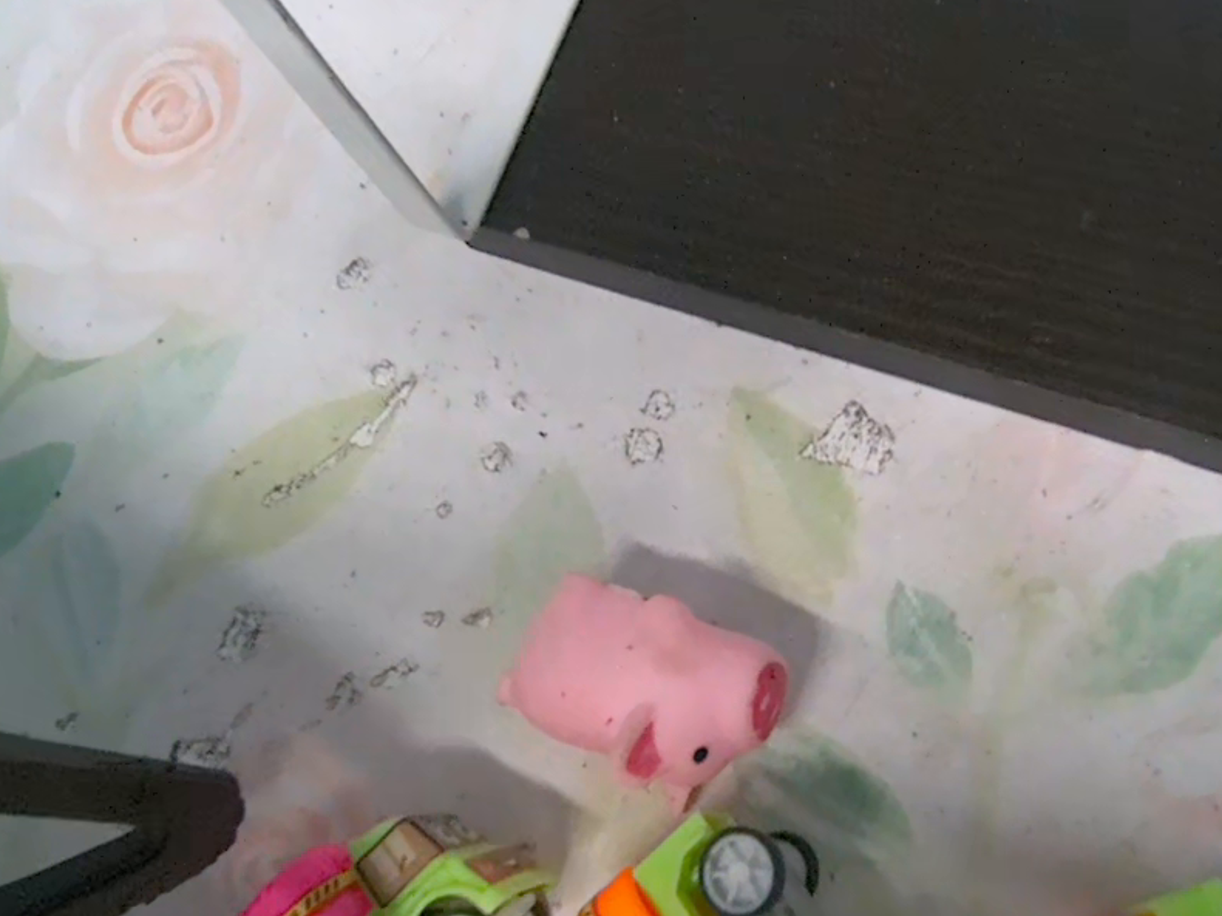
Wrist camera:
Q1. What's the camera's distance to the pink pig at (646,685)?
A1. 17.4 centimetres.

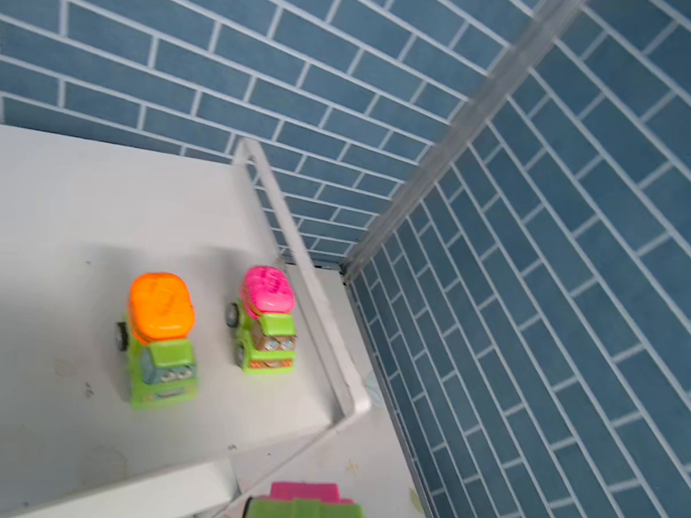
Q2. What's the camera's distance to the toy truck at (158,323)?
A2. 16.7 centimetres.

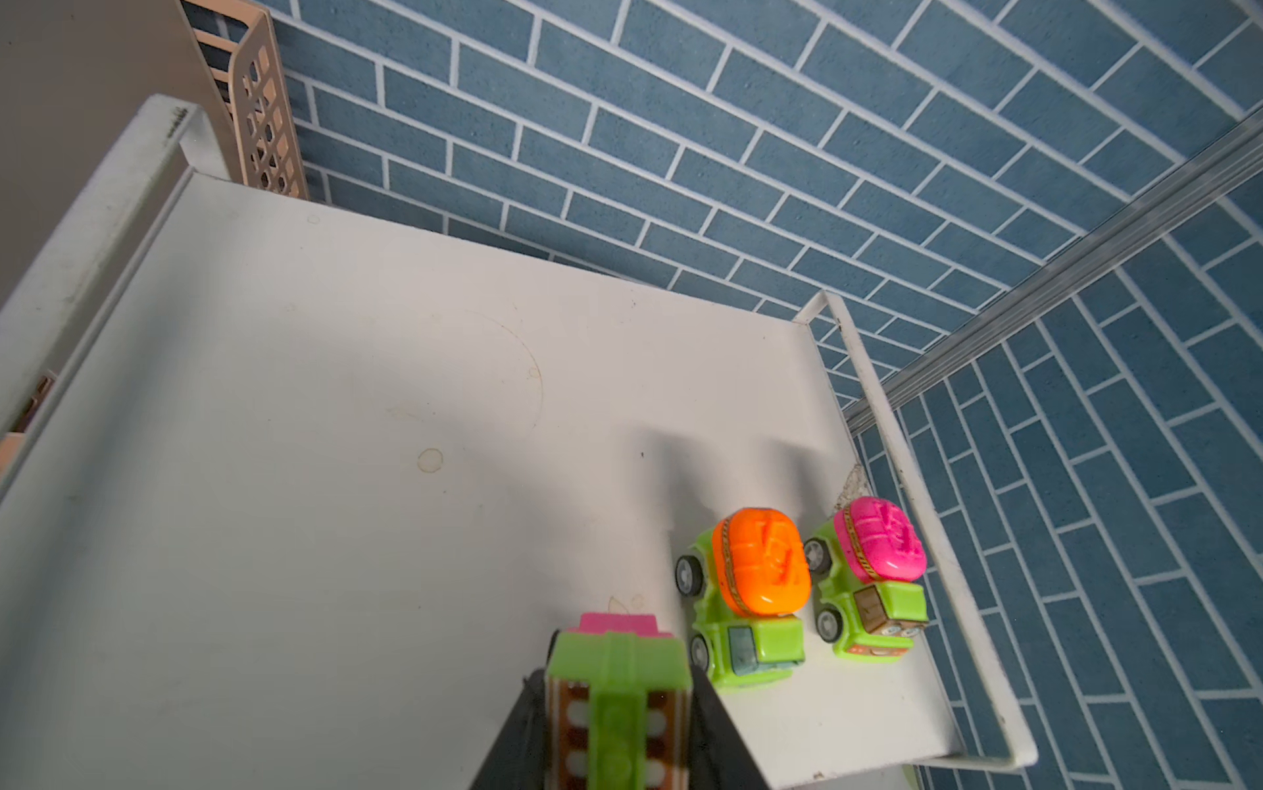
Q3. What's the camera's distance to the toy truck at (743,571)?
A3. 12.9 centimetres.

